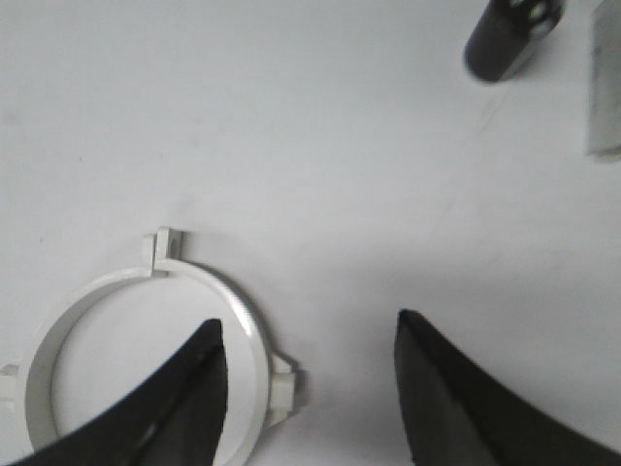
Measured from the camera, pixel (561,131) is 244 mm away.
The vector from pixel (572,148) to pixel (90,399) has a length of 271 mm.
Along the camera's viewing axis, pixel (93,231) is 249 mm out.
